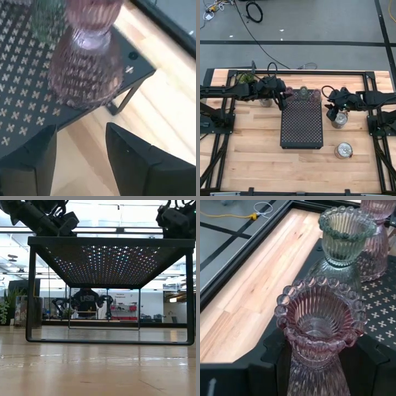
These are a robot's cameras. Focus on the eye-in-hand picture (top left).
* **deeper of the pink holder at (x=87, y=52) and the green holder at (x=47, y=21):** the green holder
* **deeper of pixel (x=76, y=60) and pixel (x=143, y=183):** pixel (x=76, y=60)
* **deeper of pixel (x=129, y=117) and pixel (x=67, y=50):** pixel (x=129, y=117)
